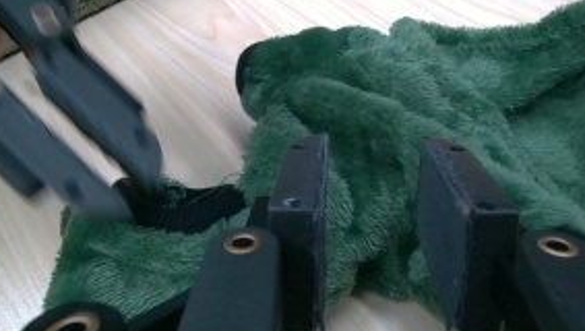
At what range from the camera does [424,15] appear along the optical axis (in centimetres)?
26.6

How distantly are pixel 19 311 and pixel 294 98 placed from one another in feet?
0.495

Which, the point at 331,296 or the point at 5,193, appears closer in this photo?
the point at 331,296

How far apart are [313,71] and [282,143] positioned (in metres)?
0.040

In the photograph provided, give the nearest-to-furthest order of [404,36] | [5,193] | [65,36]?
[65,36] < [404,36] < [5,193]

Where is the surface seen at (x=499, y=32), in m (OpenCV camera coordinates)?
(0.094, -0.061, 0.194)

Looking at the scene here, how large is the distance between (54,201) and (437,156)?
0.210 m

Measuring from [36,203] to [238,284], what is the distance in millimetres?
216

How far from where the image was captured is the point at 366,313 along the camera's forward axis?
0.578 feet

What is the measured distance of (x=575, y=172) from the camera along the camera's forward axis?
17.5 cm

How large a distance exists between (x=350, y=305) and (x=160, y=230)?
78 mm

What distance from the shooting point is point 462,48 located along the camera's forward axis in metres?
0.198

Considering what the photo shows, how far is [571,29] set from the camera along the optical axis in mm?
174

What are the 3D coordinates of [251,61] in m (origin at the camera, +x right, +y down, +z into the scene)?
(-0.018, -0.047, 0.202)

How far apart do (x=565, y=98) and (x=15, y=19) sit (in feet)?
0.677

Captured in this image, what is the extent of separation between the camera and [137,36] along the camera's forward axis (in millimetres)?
308

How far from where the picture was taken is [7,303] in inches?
8.29

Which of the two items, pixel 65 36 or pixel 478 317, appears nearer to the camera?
pixel 478 317

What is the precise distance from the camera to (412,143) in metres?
0.144

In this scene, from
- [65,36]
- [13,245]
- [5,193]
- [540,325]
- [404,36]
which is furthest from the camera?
[5,193]

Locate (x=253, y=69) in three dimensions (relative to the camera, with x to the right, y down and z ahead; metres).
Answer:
(-0.017, -0.043, 0.202)

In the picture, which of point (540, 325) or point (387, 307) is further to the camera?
point (387, 307)

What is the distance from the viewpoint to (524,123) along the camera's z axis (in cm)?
19.4
